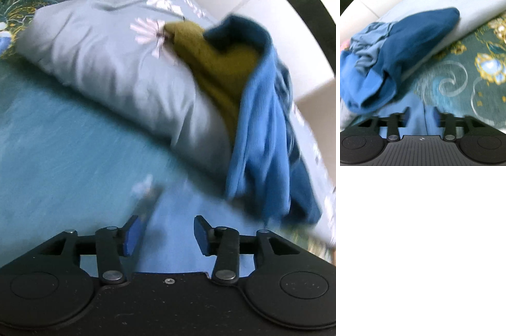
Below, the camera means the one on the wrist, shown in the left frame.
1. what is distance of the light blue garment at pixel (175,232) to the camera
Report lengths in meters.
That's 0.230m.
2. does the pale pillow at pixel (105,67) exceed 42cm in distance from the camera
no
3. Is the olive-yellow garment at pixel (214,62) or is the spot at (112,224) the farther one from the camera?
That's the olive-yellow garment at pixel (214,62).
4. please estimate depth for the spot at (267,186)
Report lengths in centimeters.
The depth is 25.9cm.
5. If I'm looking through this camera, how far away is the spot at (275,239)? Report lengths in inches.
I'd say 3.3in.
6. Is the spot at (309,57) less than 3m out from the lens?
yes
